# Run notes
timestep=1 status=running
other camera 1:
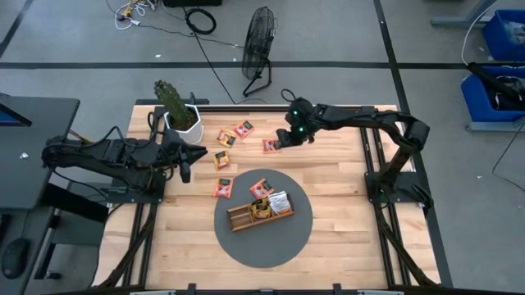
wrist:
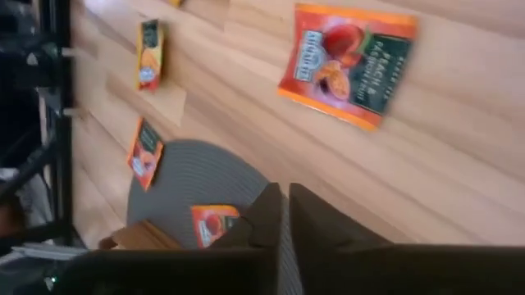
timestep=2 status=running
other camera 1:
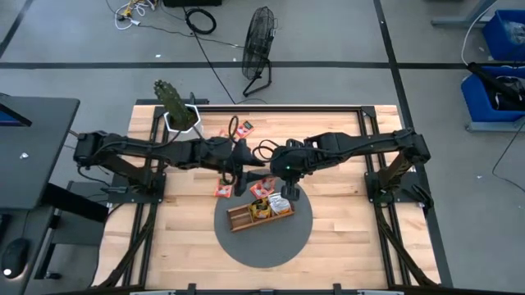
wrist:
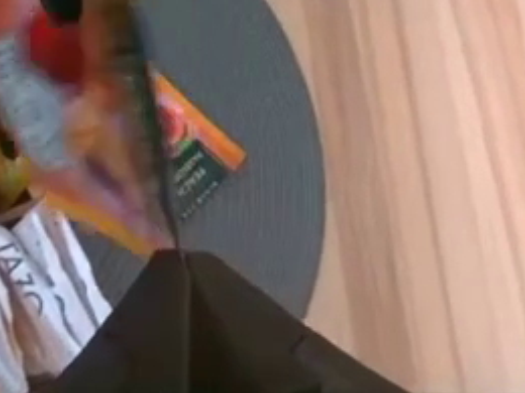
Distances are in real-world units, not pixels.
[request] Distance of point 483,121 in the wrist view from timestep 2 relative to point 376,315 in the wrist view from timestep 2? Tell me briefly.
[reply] 11.7 cm
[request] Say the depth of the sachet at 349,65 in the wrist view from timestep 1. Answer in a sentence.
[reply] The sachet at 349,65 in the wrist view from timestep 1 sits about 16.6 cm away.
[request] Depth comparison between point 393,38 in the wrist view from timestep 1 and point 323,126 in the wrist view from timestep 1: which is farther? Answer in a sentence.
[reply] That's point 323,126 in the wrist view from timestep 1.
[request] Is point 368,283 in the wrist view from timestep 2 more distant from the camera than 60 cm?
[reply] no
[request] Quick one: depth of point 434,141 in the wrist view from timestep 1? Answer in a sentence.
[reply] It's roughly 14.7 cm from the lens.
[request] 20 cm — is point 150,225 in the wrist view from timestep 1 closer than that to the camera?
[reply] no
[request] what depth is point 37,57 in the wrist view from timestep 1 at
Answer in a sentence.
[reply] I'd estimate 42.2 cm.
